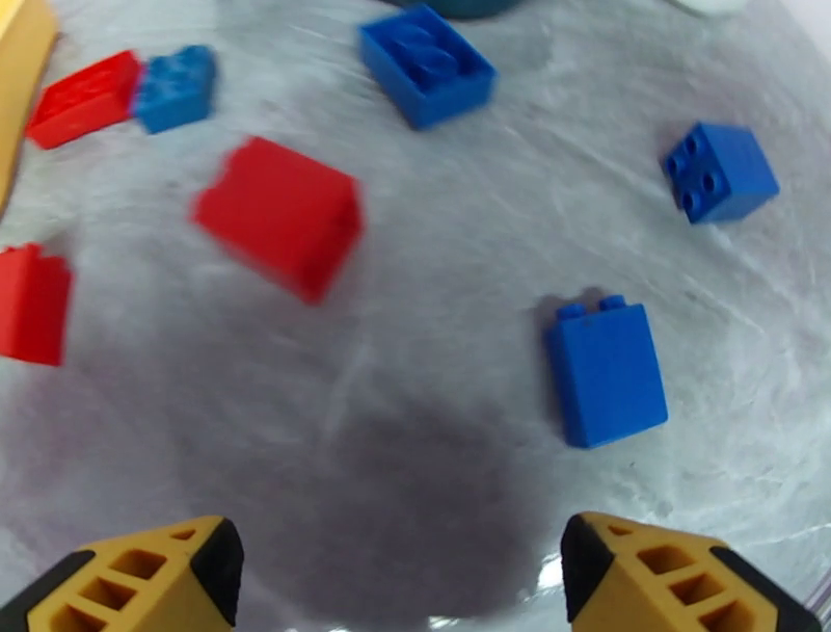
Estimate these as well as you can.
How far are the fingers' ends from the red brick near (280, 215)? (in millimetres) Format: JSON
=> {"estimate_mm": 87}
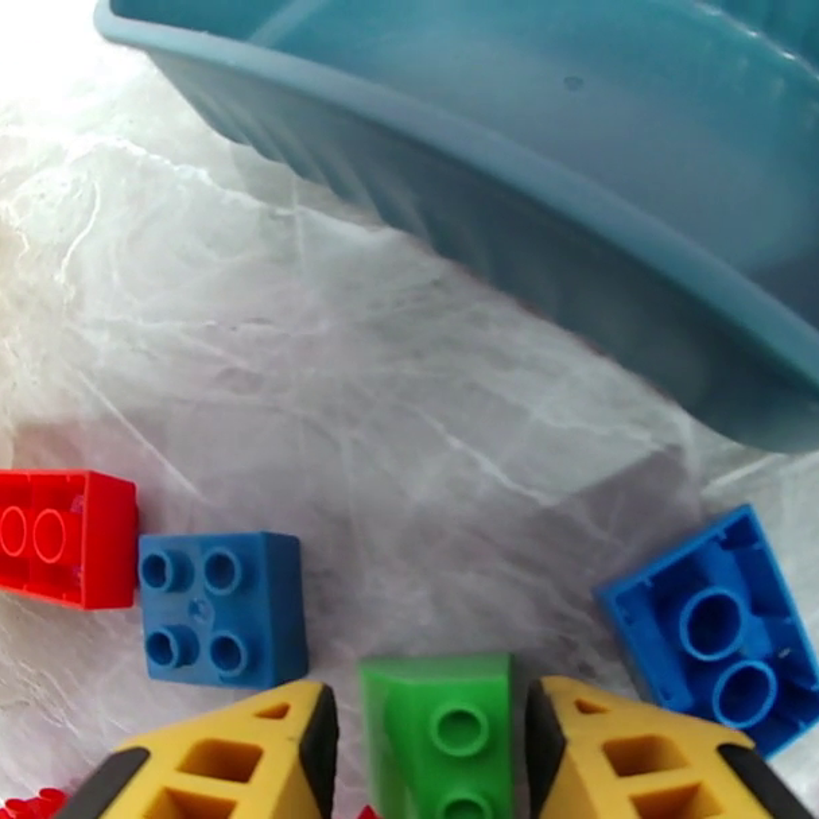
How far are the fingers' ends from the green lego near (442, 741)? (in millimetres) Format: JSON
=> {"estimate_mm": 14}
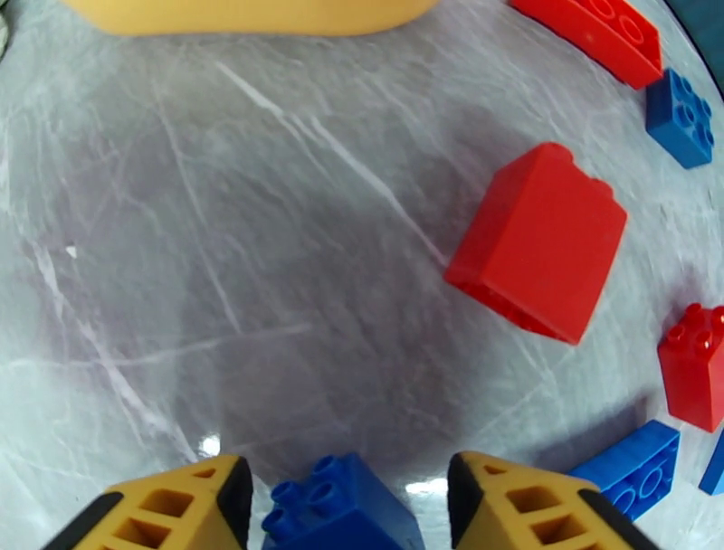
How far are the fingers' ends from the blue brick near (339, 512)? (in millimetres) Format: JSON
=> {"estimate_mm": 15}
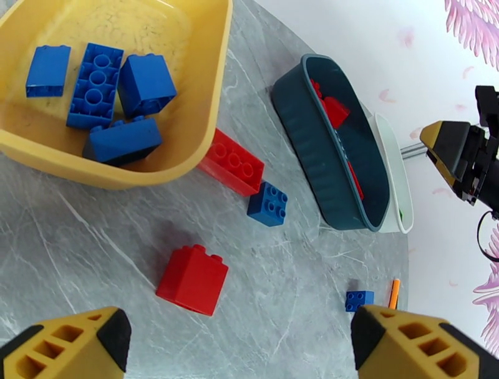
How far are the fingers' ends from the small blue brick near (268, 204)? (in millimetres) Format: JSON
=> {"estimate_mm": 153}
